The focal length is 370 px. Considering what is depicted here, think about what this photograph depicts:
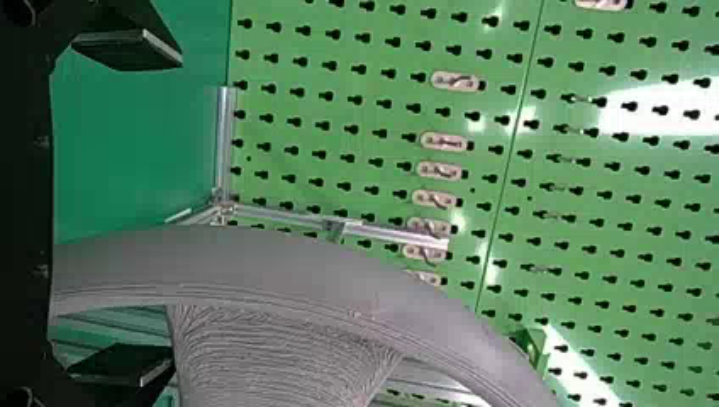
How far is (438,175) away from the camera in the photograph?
635mm

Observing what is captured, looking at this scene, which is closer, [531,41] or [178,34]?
[178,34]

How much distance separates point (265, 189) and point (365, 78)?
260 mm

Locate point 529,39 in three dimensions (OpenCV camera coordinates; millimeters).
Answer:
(275, -267, 582)

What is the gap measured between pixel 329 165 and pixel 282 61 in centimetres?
19.0

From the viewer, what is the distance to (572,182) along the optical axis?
2.047 ft

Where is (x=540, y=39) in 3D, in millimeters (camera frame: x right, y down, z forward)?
(290, -266, 581)

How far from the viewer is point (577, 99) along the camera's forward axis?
1.969 feet

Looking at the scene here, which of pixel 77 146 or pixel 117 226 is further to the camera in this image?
pixel 117 226

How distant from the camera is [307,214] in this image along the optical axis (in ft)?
2.132

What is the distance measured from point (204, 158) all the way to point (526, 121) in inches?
21.46

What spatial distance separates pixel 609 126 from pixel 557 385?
19.41 inches

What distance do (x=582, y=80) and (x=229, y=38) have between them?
0.585 metres

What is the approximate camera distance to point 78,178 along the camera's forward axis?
0.360 m

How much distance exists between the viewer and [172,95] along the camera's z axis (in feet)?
1.603

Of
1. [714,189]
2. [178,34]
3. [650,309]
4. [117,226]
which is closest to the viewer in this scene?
[117,226]

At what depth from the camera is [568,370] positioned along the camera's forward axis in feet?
2.283

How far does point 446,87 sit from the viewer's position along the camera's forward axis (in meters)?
0.604

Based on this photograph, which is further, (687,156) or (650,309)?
(650,309)

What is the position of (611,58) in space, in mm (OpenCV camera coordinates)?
(405, -237, 580)

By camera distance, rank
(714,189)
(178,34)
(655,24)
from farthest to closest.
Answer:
1. (714,189)
2. (655,24)
3. (178,34)

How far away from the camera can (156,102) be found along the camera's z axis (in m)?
0.460

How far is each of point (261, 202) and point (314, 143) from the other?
0.151m
